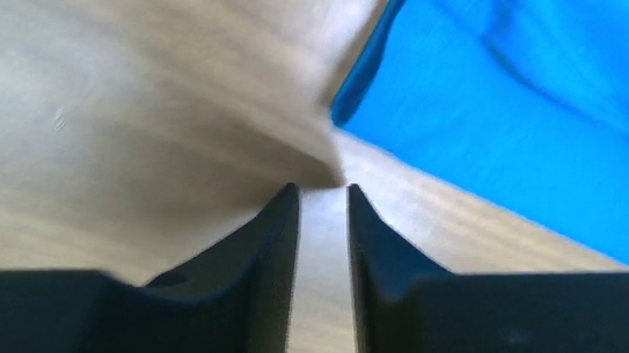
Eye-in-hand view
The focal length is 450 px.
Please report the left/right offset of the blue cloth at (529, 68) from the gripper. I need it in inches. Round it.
Should be 3 in right.
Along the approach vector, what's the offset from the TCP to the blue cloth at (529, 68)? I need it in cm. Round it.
Around 3 cm forward.
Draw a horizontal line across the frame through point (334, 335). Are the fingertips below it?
No.
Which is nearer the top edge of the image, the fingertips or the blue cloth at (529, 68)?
The blue cloth at (529, 68) is closer to the top edge than the fingertips.
